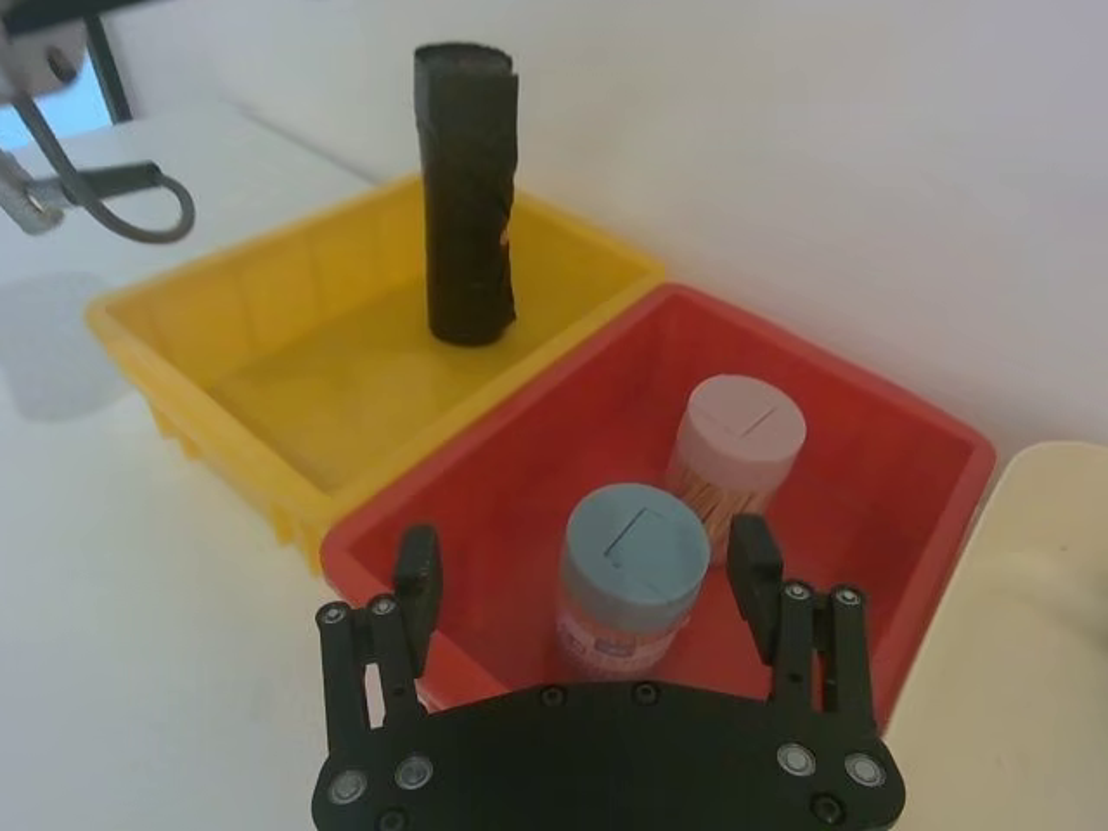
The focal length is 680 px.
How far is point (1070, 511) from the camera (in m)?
0.32
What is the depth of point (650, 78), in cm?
37.5
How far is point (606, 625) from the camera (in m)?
0.23
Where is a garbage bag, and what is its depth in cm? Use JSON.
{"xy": [470, 193], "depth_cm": 34.2}
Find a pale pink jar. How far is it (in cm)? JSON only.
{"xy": [740, 435], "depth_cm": 27.1}
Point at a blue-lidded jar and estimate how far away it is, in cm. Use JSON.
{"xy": [636, 554], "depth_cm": 22.6}
